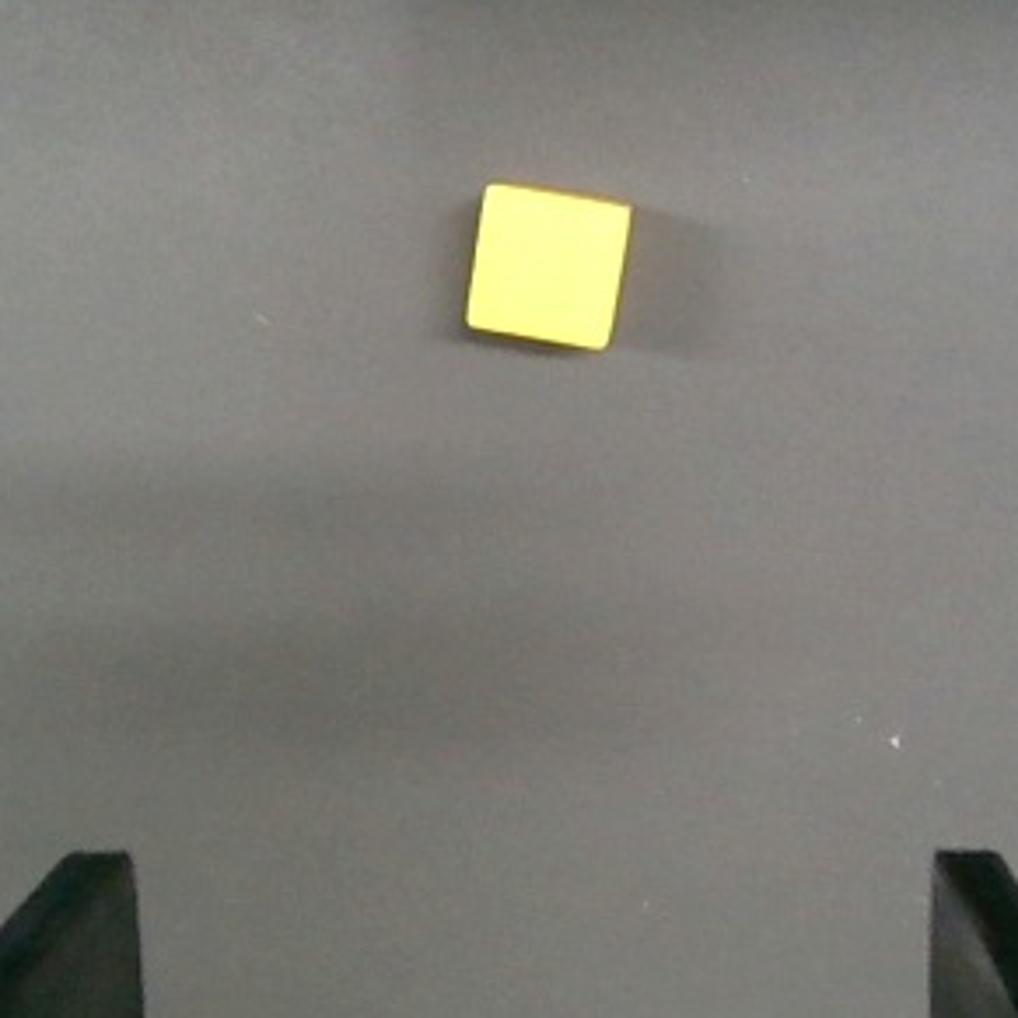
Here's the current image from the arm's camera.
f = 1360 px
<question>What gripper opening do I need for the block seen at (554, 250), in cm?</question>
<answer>5.0 cm</answer>
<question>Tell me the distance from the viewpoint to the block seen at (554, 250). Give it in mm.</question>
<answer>466 mm</answer>
